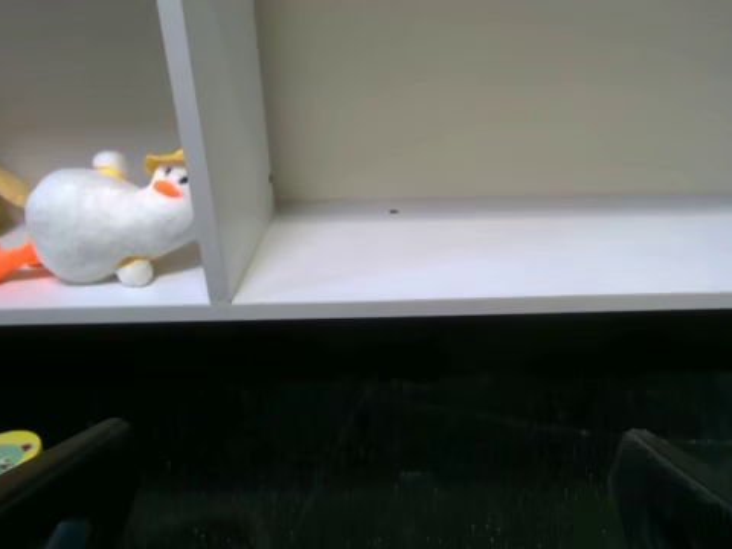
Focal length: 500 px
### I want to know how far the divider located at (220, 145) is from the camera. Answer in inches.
About 12.1 in.

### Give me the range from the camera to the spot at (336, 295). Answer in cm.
The depth is 32.6 cm.

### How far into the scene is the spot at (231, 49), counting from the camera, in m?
0.338 m or so.

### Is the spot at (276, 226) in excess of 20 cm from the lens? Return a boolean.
true

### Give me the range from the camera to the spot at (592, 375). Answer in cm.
It's roughly 38.2 cm from the lens.

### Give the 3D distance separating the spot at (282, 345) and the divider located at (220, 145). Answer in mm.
About 193 mm apart.

